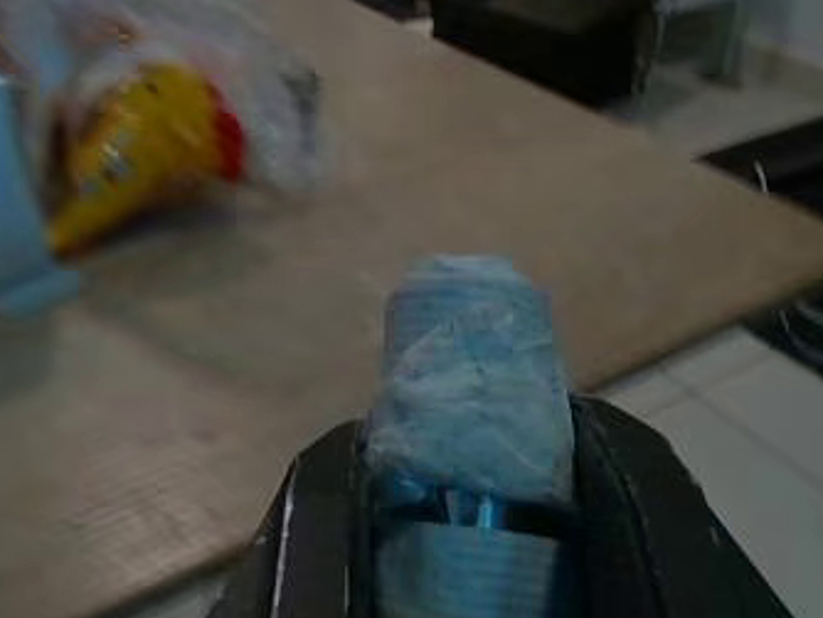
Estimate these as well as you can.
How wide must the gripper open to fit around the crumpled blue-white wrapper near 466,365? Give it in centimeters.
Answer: 1.9 centimeters.
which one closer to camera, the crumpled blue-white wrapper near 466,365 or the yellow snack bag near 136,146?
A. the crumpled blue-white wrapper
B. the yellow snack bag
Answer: A
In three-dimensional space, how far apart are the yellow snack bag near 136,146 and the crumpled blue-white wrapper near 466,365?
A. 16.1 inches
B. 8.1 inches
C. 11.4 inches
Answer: C
